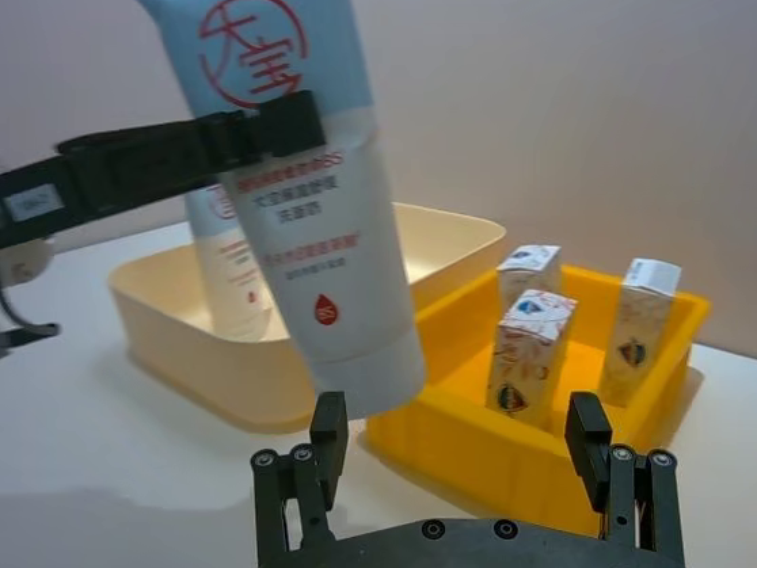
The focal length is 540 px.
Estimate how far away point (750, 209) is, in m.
0.440
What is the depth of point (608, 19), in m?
0.454
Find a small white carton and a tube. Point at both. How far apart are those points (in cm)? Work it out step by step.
Small white carton: pixel (650, 281), depth ≈ 37.0 cm
Tube: pixel (250, 41), depth ≈ 17.4 cm
Gap across the image ≈ 22.6 cm
Depth gap = 37.0 - 17.4 = 19.6 cm
Straight-line distance = √(gap across the image² + depth gap²) = √(22.6² + 19.6²) = 29.9 cm
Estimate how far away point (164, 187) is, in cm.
17.2
